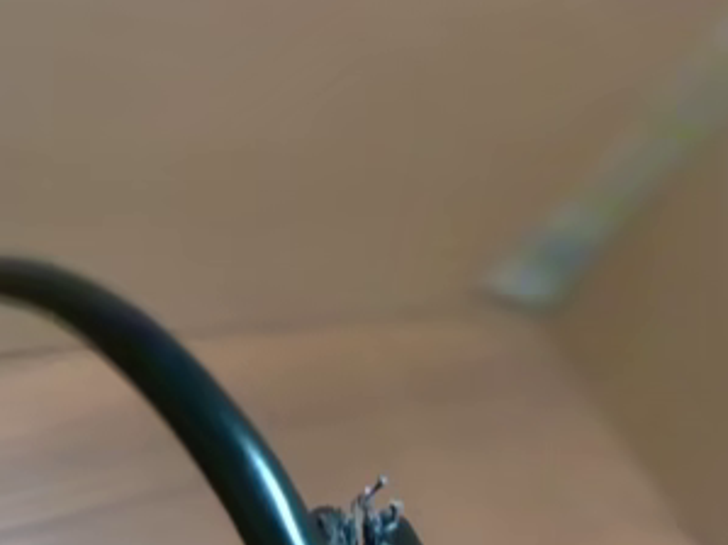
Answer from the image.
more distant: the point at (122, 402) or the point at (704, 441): point at (704, 441)
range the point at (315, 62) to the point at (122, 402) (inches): 14.4
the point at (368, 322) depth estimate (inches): 39.6
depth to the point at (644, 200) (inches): 43.0
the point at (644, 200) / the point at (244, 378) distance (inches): 24.0
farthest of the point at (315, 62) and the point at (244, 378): point at (244, 378)
